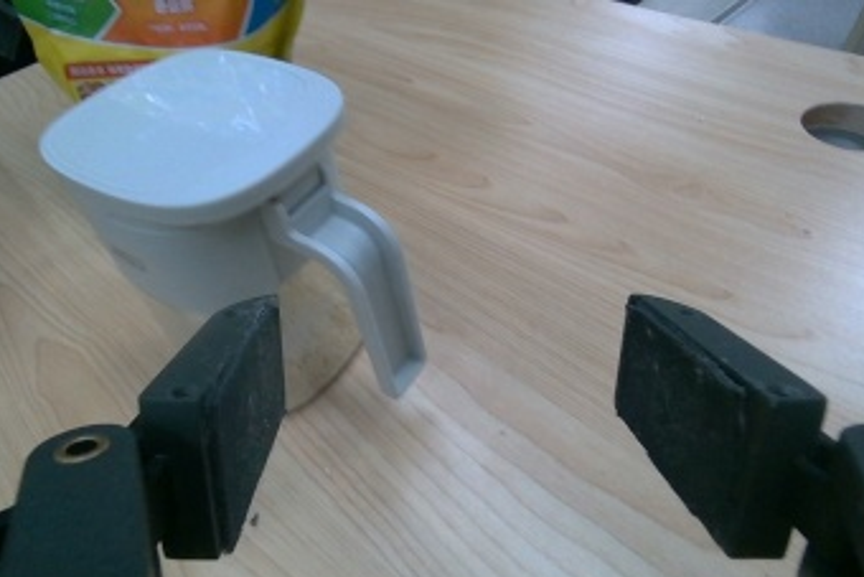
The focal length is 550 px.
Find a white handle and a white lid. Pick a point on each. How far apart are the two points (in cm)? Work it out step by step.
White handle: at (331, 230), depth ≈ 16.3 cm
White lid: at (186, 143), depth ≈ 15.5 cm
Difference across the image ≈ 4.6 cm
Depth difference = 16.3 - 15.5 = 0.8 cm
Straight-line distance = √(difference across the image² + depth difference²) = √(4.6² + 0.8²) = 4.7 cm
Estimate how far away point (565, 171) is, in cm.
31.0
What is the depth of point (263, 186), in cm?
14.4
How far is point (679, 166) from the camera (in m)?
0.303
